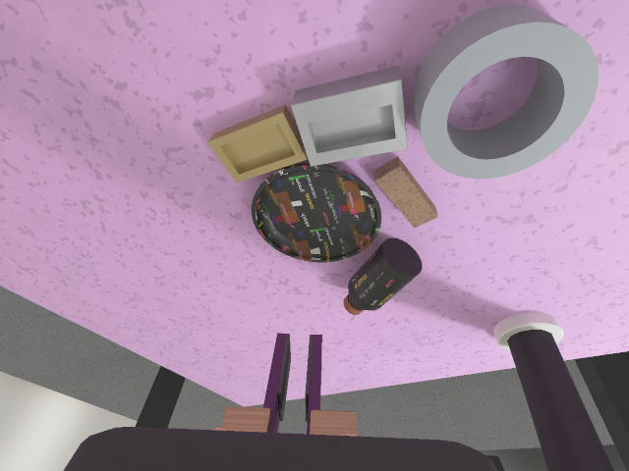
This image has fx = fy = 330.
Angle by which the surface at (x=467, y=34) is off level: 90 deg
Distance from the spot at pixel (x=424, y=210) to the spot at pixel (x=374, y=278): 10 centimetres
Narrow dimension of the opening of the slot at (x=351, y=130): 3 centimetres
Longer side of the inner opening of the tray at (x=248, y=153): 6 centimetres
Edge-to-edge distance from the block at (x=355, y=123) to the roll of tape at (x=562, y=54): 1 centimetre
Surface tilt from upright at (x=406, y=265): 0 deg
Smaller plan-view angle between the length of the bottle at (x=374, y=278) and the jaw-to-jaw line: 66 deg
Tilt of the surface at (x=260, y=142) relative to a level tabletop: 0 deg
